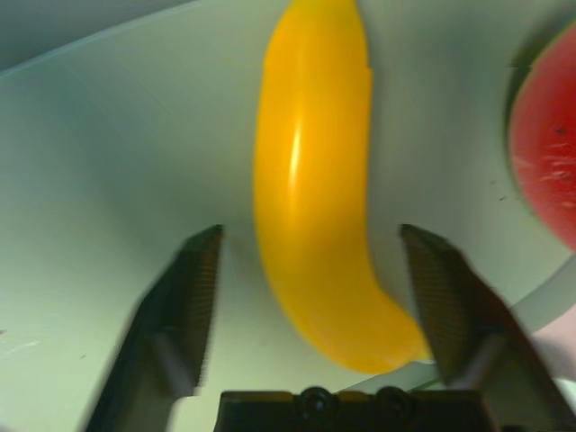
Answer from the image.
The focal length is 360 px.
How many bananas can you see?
There is one banana.
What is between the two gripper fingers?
The lower part of the banana
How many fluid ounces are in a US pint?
16 fluid ounces
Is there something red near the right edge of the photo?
Yes, there is a red object at the right edge.
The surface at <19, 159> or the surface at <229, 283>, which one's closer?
The surface at <19, 159>
